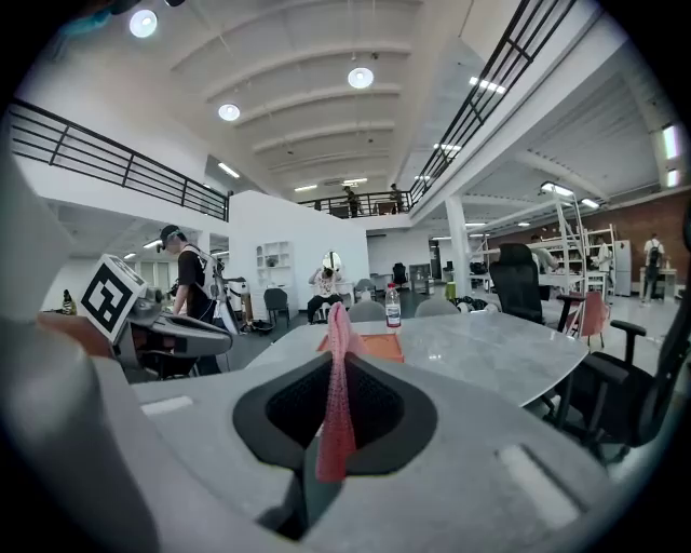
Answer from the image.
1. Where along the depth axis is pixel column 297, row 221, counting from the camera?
around 155.1 in
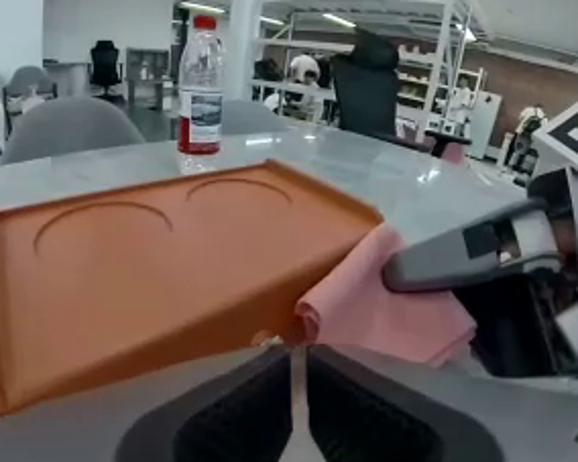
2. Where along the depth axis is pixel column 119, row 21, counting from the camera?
around 153.7 in
